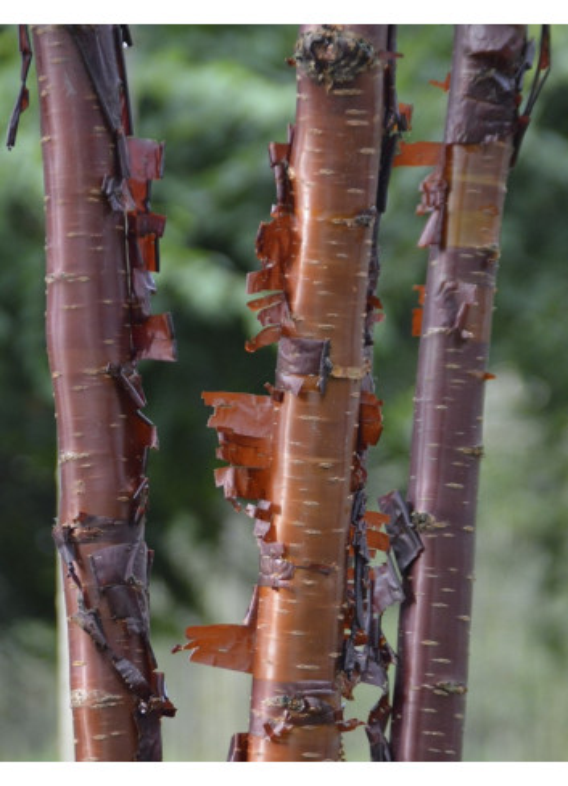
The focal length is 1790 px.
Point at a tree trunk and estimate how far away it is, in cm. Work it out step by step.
Position in the image: (309, 405)
Edges: (284, 759), (341, 26)
Size in the image = sqrt((341 - 284)**2 + (759 - 26)**2) = 735 px
Actual size ~ 54.7 cm
Distance = focal length * actual size / size in the image = 1790 * 54.7 / 735 = 133.2 cm
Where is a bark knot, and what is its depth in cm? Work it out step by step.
Position in the image: (333, 55)
Edges: (295, 53), (377, 58)
Size in the image = sqrt((377 - 295)**2 + (58 - 53)**2) = 82 px
Actual size ~ 5.9 cm
Distance = focal length * actual size / size in the image = 1790 * 5.9 / 82 = 128.8 cm
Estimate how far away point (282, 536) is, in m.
1.333
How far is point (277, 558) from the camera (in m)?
1.331
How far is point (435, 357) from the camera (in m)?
1.540
